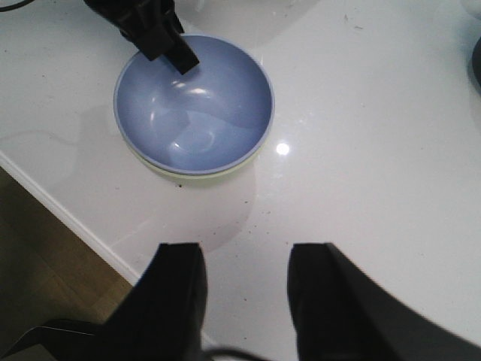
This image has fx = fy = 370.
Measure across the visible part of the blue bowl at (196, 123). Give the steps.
Actual size ≈ 13.5 cm
Edges: (123, 135), (268, 79)
Size in the image = √((268 − 123)² + (135 − 79)²) = 155 px
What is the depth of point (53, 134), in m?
0.38
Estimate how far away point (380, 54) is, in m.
0.45
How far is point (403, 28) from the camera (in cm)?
47.7
